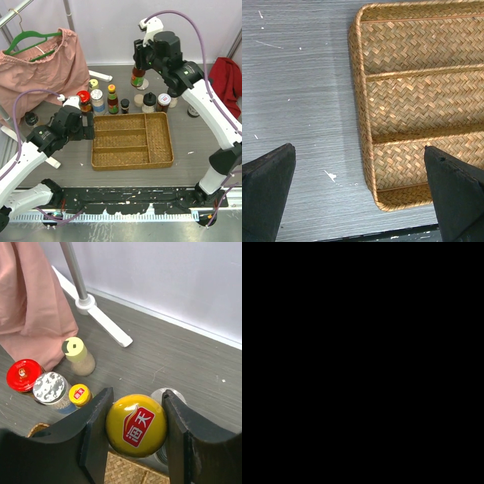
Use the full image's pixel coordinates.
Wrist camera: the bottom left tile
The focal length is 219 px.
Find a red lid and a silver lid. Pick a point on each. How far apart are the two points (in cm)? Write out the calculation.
Red lid: pixel (23, 375), depth: about 41.1 cm
Silver lid: pixel (50, 387), depth: about 38.9 cm
Offset across the image: about 6.4 cm
Depth offset = 41.1 - 38.9 = 2.2 cm
Total distance = sqrt(offset across the image^2 + depth offset^2) = sqrt(6.4^2 + 2.2^2) = 6.8 cm
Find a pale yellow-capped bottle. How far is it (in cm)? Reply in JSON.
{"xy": [76, 351], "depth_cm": 46.6}
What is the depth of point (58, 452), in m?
0.053
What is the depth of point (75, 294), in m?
0.629
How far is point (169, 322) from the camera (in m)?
0.621
